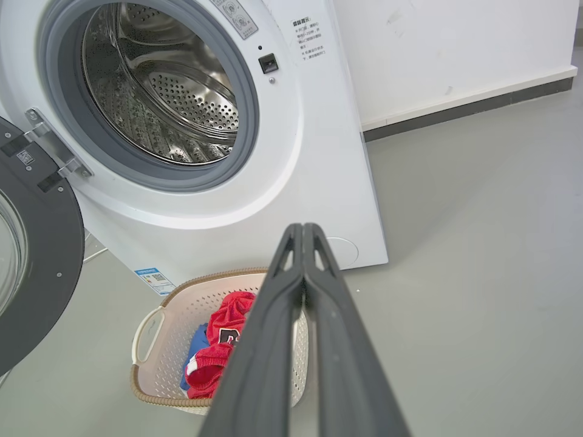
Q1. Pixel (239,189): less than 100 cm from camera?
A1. yes

